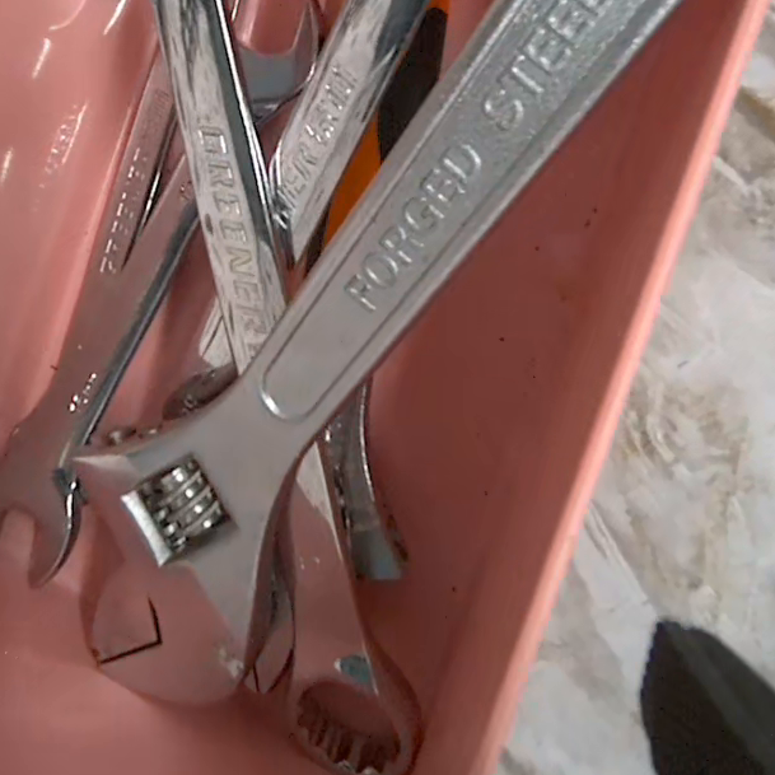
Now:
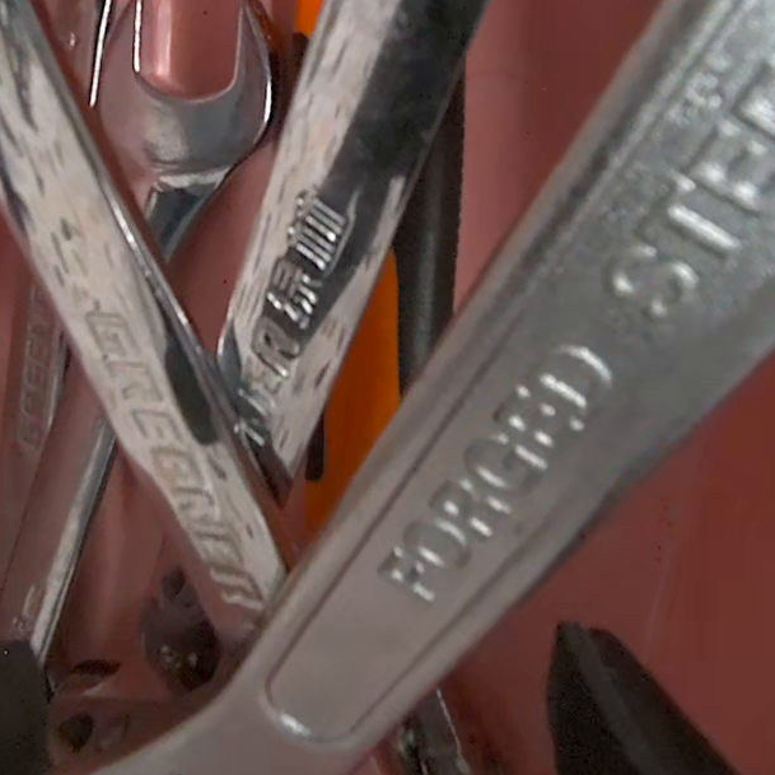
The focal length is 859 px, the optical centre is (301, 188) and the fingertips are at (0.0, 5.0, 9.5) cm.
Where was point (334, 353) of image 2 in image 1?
[341, 179]
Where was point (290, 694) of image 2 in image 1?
[277, 383]
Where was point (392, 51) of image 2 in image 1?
out of view
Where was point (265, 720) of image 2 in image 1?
[257, 404]
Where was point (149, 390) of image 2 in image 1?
[228, 180]
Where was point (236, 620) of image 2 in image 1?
[247, 351]
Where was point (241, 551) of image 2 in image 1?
[261, 295]
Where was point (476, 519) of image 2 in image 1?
[402, 251]
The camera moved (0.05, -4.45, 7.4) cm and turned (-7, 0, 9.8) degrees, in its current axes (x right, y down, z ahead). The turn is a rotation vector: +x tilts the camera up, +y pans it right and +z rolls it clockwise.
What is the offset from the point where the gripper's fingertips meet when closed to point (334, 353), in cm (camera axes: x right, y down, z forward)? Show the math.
In image 1: (341, 179)
Lens distortion: small
Corrected for the turn = (341, 179) rotated by (7, 0, -9.8) degrees = (330, 67)
Shift in y = 67 - 353 = -286 px
Pixels from centre = 67 - 188 = -121 px
Depth = (focal length · move down - pixels from centre · move ahead) / shift = (859 · (-4.45) - (-121) · 7.4) / (-286) = (-3822.55 - (-895.4)) / (-286) = -2927.15 / (-286) = 10.2 cm
Right of the camera ≈ 0.4 cm
Down from the camera ≈ 1.8 cm
From the fingertips = (right, down, depth) - fingertips = (0.4, 1.8, 10.2) - (0.0, 5.0, 9.5) = (0.4, -3.2, 0.7) cm
Would the fingertips close on that exact spot? no
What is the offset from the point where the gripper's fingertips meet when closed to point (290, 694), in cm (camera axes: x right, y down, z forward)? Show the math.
In image 1: (277, 383)
Lens distortion: small
Corrected for the turn = (277, 383) rotated by (7, 0, -9.8) degrees = (302, 277)
Shift in y = 277 - 694 = -417 px
Pixels from centre = 277 - 188 = 89 px
Depth = (focal length · move down - pixels from centre · move ahead) / shift = (859 · (-4.45) - 89 · 7.4) / (-417) = (-3822.55 - 658.6) / (-417) = -4481.15 / (-417) = 10.7 cm
Right of the camera ≈ -0.1 cm
Down from the camera ≈ 5.9 cm
From the fingertips = (right, down, depth) - fingertips = (-0.1, 5.9, 10.7) - (0.0, 5.0, 9.5) = (-0.1, 0.9, 1.2) cm
Would the fingertips close on that exact spot? maybe
